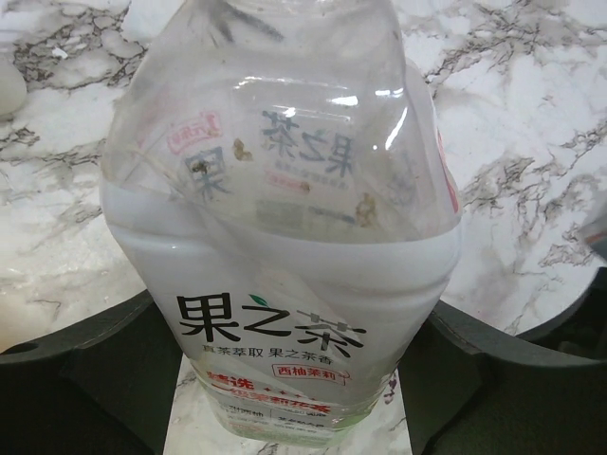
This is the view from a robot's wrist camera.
Say the depth of the surface at 581,162. Use cm. 37.5 centimeters
Tell me if the surface at 98,115 is beyond 60 centimeters from the camera. no
Compare the surface at 430,76 with the surface at 119,424: which one is closer to the camera? the surface at 119,424
By what amount is the surface at 51,106 deeper than the surface at 52,345? Use cm. 15.7 centimeters
i need the depth for the surface at 219,401
Use cm. 14.0 centimeters
So how far is the surface at 219,401 from the surface at 52,345? Use cm. 7.8 centimeters
What's the straight distance from the surface at 430,76 over to the surface at 581,162? Use cm. 19.2 centimeters
